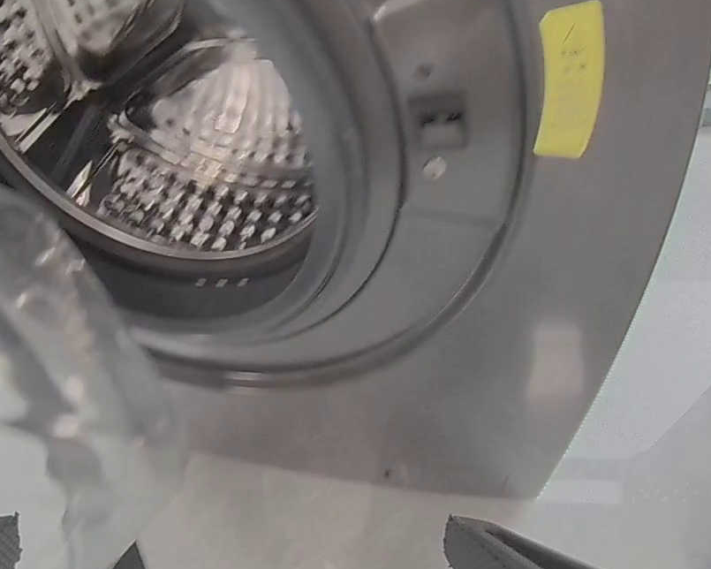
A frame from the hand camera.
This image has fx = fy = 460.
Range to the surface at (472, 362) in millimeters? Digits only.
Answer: 284
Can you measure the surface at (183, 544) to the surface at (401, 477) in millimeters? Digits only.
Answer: 290
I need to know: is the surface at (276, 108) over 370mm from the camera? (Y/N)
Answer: Y
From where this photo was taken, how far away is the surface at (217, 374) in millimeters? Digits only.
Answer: 370
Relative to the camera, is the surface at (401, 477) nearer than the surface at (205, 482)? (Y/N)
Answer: Y
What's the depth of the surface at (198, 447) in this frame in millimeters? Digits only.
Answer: 569
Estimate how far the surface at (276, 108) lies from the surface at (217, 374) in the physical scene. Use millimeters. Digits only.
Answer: 296
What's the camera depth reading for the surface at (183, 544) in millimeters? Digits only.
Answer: 506
